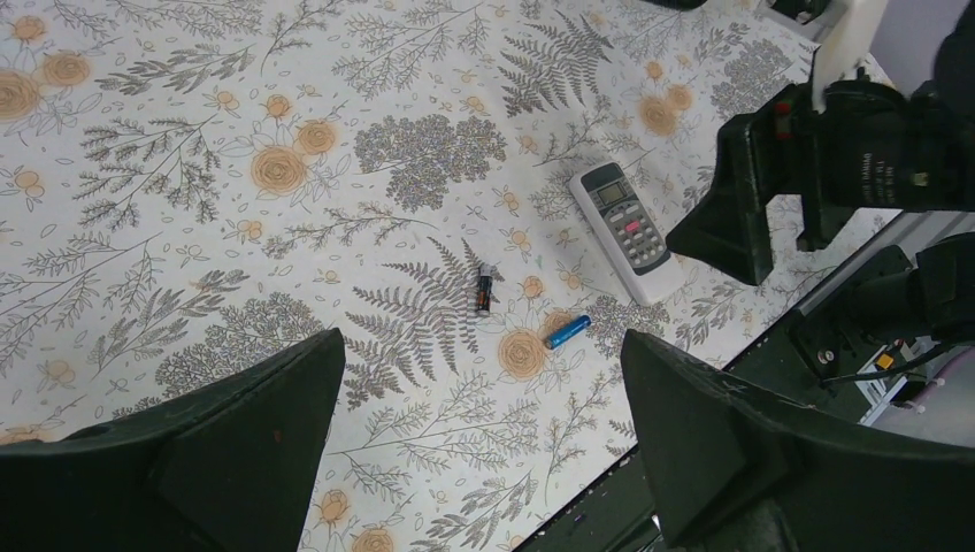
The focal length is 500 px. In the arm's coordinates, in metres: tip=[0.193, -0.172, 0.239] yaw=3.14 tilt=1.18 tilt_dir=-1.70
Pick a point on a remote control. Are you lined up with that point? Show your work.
Remote control: at (614, 209)
Going straight down, the gripper lands at: (396, 394)
Gap right in the image ~ 0.181 m
Gap up in the image ~ 0.162 m
Image right, in the arm's axes = (cos(yaw), sin(yaw)) = (cos(3.14), sin(3.14)) = (-1.000, 0.002)
Image up, in the arm's axes = (-sin(yaw), cos(yaw)) = (-0.002, -1.000)
Move = gap right * image right + gap up * image up = 0.181 * (-1.000, 0.002) + 0.162 * (-0.002, -1.000) = (-0.181, -0.162) m
Goal = tip + move = (0.193, -0.172) + (-0.181, -0.162) = (0.012, -0.334) m
Distance to move = sqrt((-0.181)**2 + (-0.162)**2) = 0.243 m
Lined up (within 0.02 m)? 0.243 >= 0.02, so no
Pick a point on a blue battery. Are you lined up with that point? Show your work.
Blue battery: at (583, 321)
Going straight down, the gripper lands at: (396, 394)
Gap right in the image ~ 0.149 m
Gap up in the image ~ 0.061 m
Image right, in the arm's axes = (cos(yaw), sin(yaw)) = (cos(3.14), sin(3.14)) = (-1.000, 0.002)
Image up, in the arm's axes = (-sin(yaw), cos(yaw)) = (-0.002, -1.000)
Move = gap right * image right + gap up * image up = 0.149 * (-1.000, 0.002) + 0.061 * (-0.002, -1.000) = (-0.149, -0.061) m
Goal = tip + move = (0.193, -0.172) + (-0.149, -0.061) = (0.044, -0.233) m
Distance to move = sqrt((-0.149)**2 + (-0.061)**2) = 0.161 m
Lined up (within 0.02 m)? 0.161 >= 0.02, so no
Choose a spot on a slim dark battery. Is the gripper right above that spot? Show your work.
Slim dark battery: at (485, 278)
Going straight down, the gripper lands at: (396, 394)
Gap right in the image ~ 0.065 m
Gap up in the image ~ 0.091 m
Image right, in the arm's axes = (cos(yaw), sin(yaw)) = (cos(3.14), sin(3.14)) = (-1.000, 0.002)
Image up, in the arm's axes = (-sin(yaw), cos(yaw)) = (-0.002, -1.000)
Move = gap right * image right + gap up * image up = 0.065 * (-1.000, 0.002) + 0.091 * (-0.002, -1.000) = (-0.065, -0.091) m
Goal = tip + move = (0.193, -0.172) + (-0.065, -0.091) = (0.128, -0.263) m
Distance to move = sqrt((-0.065)**2 + (-0.091)**2) = 0.112 m
Lined up (within 0.02 m)? 0.112 >= 0.02, so no
